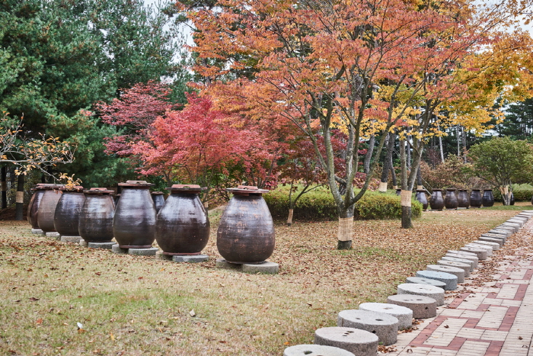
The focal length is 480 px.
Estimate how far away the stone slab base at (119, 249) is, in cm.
960.9
